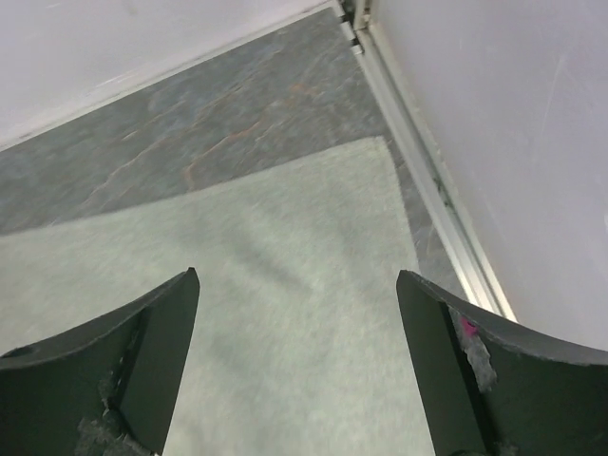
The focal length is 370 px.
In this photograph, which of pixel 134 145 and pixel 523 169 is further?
pixel 134 145

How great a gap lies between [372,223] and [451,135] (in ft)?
0.368

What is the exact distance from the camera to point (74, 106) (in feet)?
1.291

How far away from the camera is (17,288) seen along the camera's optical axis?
15.06 inches

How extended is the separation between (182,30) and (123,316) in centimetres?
34.7

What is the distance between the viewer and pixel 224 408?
0.360m

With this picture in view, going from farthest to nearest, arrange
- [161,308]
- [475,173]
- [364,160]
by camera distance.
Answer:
[364,160] → [475,173] → [161,308]

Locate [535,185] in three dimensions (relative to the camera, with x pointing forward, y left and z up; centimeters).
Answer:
(26.4, -16.7, 3.1)

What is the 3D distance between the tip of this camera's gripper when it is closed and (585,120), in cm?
18.4

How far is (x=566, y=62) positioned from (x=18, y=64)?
413 millimetres

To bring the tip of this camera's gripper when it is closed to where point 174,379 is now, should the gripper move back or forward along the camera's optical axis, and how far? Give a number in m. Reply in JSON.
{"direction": "back", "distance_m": 0.028}

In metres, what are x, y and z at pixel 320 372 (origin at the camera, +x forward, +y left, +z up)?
(0.358, -0.018, -0.139)

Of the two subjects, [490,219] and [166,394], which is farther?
[490,219]

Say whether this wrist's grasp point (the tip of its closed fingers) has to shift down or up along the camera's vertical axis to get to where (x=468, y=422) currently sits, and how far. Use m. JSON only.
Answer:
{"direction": "down", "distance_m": 0.026}

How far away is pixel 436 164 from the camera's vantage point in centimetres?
39.4

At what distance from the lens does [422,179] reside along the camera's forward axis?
0.376 metres

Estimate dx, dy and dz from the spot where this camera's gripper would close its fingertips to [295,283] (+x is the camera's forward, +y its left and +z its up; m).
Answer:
(0.219, 0.004, -0.033)

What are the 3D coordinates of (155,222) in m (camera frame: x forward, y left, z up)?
(0.381, 0.151, 0.006)

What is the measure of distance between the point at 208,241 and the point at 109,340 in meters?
0.299

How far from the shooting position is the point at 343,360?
0.358 meters

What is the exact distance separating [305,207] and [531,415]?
317 mm

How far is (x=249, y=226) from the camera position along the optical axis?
37.6 centimetres

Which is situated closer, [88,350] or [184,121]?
[88,350]

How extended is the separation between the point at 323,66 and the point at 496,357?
370mm

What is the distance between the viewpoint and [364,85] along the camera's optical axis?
38.4 cm

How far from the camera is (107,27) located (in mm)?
320

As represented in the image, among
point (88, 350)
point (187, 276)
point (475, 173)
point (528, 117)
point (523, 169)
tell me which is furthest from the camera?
point (475, 173)
